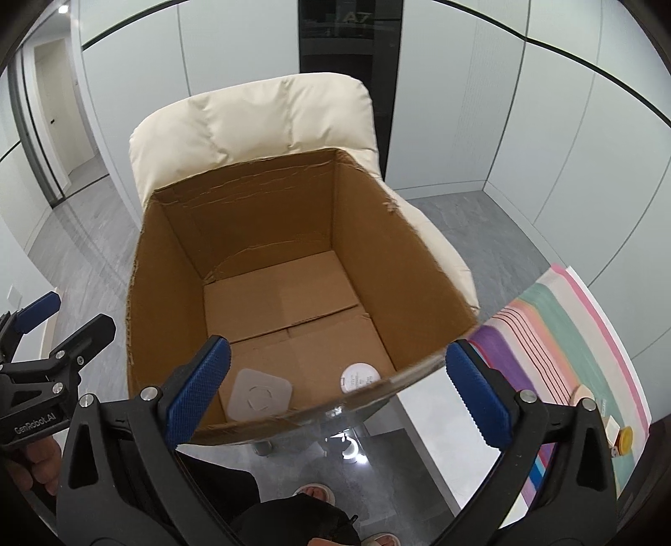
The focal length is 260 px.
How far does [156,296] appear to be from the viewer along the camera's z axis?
0.234 meters

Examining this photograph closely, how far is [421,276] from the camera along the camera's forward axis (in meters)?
0.245

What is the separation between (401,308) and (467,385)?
222mm

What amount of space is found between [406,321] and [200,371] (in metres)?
0.255

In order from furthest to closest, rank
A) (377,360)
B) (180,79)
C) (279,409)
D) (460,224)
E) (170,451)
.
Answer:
1. (460,224)
2. (180,79)
3. (377,360)
4. (279,409)
5. (170,451)

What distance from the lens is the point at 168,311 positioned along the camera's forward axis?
259 mm

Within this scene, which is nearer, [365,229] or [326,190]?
[365,229]

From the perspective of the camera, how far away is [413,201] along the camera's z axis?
4.336ft

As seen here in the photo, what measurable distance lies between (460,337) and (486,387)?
119 mm

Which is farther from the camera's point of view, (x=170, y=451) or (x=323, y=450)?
(x=323, y=450)

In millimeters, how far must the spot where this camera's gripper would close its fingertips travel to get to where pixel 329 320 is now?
290

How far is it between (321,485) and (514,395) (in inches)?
29.30

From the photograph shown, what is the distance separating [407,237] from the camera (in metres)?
0.252

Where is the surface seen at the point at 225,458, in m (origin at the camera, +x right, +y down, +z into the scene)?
(-0.335, 0.583, 0.562)

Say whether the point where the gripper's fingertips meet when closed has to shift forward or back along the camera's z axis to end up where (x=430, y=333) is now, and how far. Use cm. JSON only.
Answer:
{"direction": "forward", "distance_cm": 11.8}

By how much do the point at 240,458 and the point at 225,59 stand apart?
1.228 meters

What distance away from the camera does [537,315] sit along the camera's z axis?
14.42 inches

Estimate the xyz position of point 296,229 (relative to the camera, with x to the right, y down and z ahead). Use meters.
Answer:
(-0.069, -0.060, 0.445)

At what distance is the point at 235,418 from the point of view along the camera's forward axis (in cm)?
28.5

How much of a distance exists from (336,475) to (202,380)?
2.397 feet

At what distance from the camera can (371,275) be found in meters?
0.363

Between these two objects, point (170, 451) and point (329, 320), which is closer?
point (170, 451)

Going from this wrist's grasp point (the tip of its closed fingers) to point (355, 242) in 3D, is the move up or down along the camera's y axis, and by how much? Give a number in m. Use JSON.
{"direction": "up", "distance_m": 0.071}

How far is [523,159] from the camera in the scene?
104.7 centimetres

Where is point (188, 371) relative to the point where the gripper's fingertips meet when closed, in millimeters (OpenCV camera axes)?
(-54, 2, -53)

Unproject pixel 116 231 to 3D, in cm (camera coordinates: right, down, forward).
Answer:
(-139.3, -20.8, 118.5)

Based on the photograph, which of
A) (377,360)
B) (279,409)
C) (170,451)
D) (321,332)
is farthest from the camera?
(321,332)
